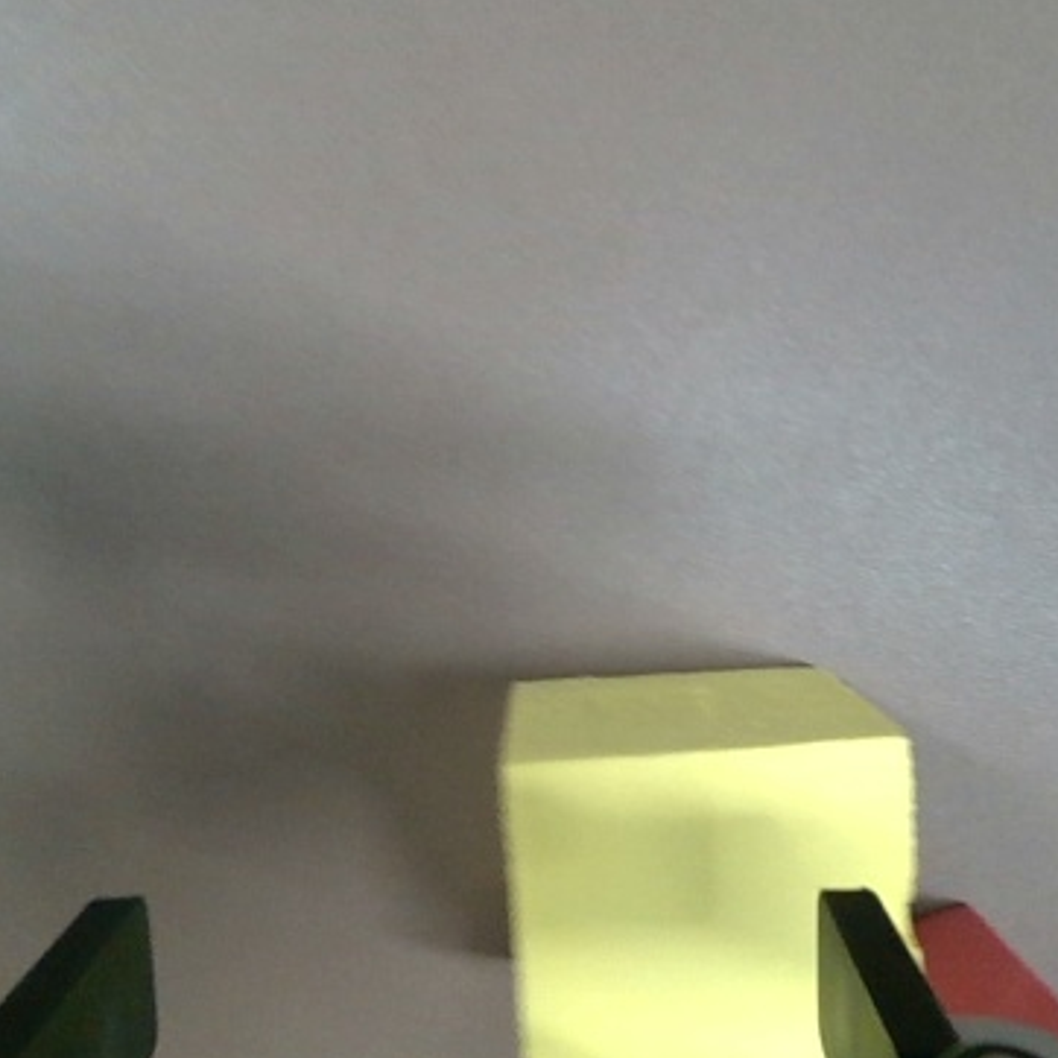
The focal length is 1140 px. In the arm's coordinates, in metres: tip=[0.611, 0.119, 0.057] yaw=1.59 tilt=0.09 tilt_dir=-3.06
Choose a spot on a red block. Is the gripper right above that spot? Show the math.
Red block: pixel (983, 965)
Going straight down, the gripper lands at: (490, 889)
Gap right in the picture ≈ 0.087 m
Gap up in the picture ≈ -0.029 m
Picture right, in the arm's axes = (cos(yaw), sin(yaw)) = (cos(1.59), sin(1.59)) = (-0.019, 1.000)
Picture up, in the arm's axes = (-sin(yaw), cos(yaw)) = (-1.000, -0.019)
Move = gap right * picture right + gap up * picture up = 0.087 * (-0.019, 1.000) + (-0.029) * (-1.000, -0.019) = (0.027, 0.088) m
New position = tip + move = (0.611, 0.119) + (0.027, 0.088) = (0.638, 0.207) m
Length of the move = sqrt(0.027^2 + 0.088^2) = 0.092 m
Lined up (within 0.02 m)? 0.092 >= 0.02, so no
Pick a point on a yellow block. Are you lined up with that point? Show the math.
Yellow block: pixel (702, 927)
Going straight down, the gripper lands at: (490, 889)
Gap right in the picture ≈ 0.032 m
Gap up in the picture ≈ -0.007 m
Picture right, in the arm's axes = (cos(yaw), sin(yaw)) = (cos(1.59), sin(1.59)) = (-0.019, 1.000)
Picture up, in the arm's axes = (-sin(yaw), cos(yaw)) = (-1.000, -0.019)
Move = gap right * picture right + gap up * picture up = 0.032 * (-0.019, 1.000) + (-0.007) * (-1.000, -0.019) = (0.006, 0.032) m
New position = tip + move = (0.611, 0.119) + (0.006, 0.032) = (0.617, 0.151) m
Length of the move = sqrt(0.006^2 + 0.032^2) = 0.033 m
Lined up (within 0.02 m)? 0.033 >= 0.02, so no
